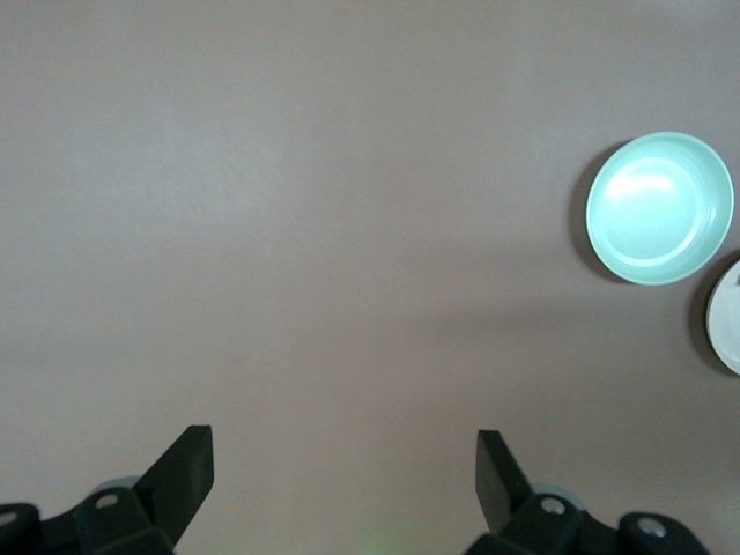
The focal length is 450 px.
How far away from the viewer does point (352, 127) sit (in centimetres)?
58.6

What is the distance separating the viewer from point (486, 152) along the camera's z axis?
0.596m

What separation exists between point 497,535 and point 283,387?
58.0cm

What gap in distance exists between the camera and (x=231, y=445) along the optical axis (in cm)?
65.3

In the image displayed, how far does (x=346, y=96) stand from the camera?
22.83 inches

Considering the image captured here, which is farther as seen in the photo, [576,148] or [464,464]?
[464,464]

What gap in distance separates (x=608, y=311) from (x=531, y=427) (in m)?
0.202

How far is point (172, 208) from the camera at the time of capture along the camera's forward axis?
596mm

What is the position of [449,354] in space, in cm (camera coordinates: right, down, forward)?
(10.8, 10.3, 64.0)

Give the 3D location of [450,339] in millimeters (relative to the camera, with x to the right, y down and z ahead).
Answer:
(109, 81, 636)

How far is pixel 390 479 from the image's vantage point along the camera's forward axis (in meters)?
0.668

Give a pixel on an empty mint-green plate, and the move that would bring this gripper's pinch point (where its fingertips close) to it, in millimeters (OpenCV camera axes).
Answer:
[660, 209], offset (404, -162, 446)

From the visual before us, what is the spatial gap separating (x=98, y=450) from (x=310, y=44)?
2.103 feet

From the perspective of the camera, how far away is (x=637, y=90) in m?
0.590

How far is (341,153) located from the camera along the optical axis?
0.591 metres

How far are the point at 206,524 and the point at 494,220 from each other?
61.8 cm

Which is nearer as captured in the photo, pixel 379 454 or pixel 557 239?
pixel 557 239

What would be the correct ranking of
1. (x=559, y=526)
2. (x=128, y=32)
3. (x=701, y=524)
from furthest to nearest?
1. (x=701, y=524)
2. (x=128, y=32)
3. (x=559, y=526)
